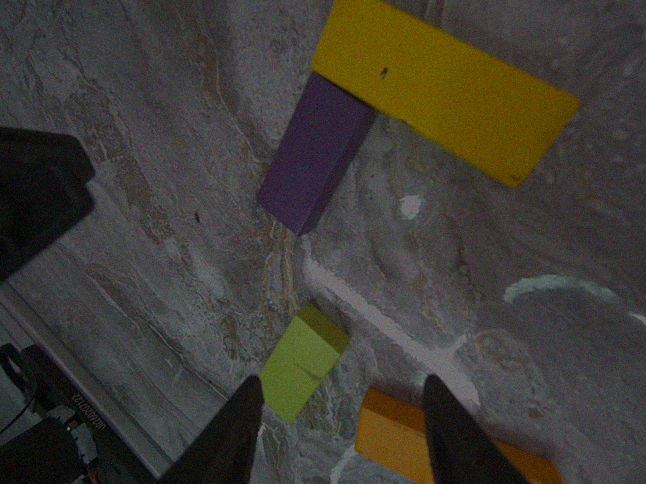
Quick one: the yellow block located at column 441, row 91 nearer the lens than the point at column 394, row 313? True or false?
True
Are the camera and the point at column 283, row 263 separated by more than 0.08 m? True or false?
True
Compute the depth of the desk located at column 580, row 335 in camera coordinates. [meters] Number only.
0.10
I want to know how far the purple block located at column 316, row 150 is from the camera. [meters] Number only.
0.12
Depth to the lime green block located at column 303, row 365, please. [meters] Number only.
0.15
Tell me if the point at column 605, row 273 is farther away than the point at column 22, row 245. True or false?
True
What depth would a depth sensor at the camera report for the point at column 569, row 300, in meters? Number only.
0.10
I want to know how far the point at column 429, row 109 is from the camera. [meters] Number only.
0.10
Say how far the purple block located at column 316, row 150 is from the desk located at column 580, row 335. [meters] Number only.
0.13
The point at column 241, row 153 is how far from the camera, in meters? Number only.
0.15
